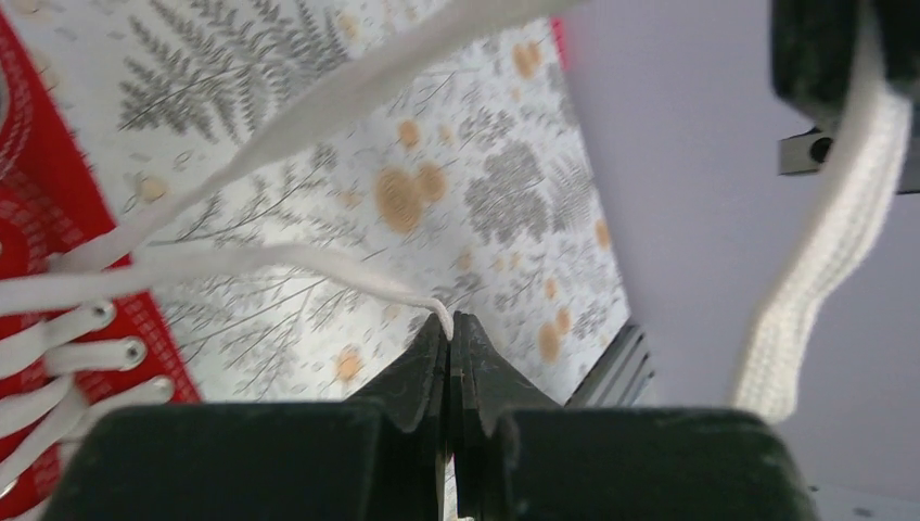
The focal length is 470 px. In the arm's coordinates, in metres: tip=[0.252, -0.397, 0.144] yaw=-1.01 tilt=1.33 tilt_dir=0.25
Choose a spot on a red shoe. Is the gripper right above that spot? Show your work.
Red shoe: at (90, 360)
Where the gripper would land: (247, 354)
Offset right in the image ≈ -0.074 m
Offset up in the image ≈ -0.013 m
Image right, in the arm's axes = (cos(yaw), sin(yaw)) = (cos(-1.01), sin(-1.01)) = (0.532, -0.847)
Image up, in the arm's axes = (-sin(yaw), cos(yaw)) = (0.847, 0.532)
Move = offset right · image right + offset up · image up = -0.074 · (0.532, -0.847) + (-0.013) · (0.847, 0.532) = (-0.050, 0.056) m
New position = tip + move = (0.252, -0.397) + (-0.050, 0.056) = (0.202, -0.341) m
Length of the move = √((-0.050)² + 0.056²) = 0.075 m
Lined up (within 0.02 m)? 0.075 ≥ 0.02, so no
